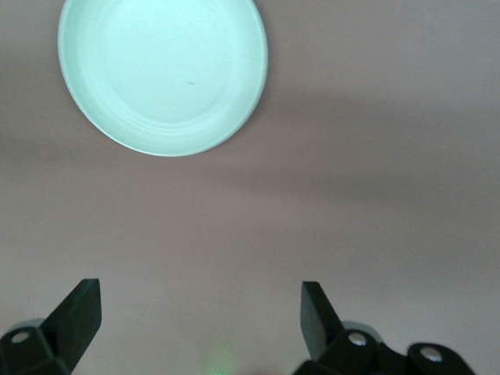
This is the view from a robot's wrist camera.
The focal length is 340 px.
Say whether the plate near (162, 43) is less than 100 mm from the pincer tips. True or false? False
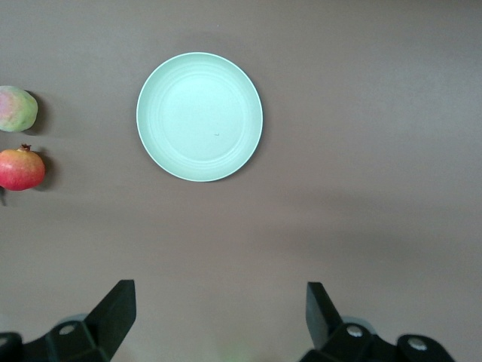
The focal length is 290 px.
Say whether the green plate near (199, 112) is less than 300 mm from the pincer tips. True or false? False
